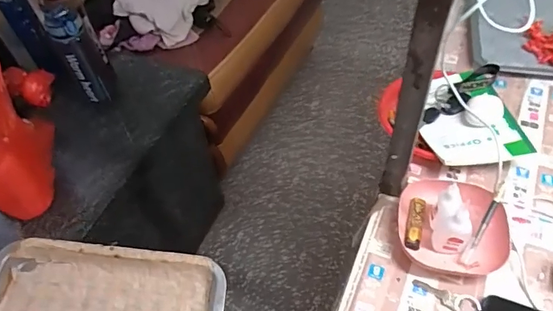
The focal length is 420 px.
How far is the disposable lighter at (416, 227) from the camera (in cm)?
58.8
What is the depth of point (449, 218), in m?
0.533
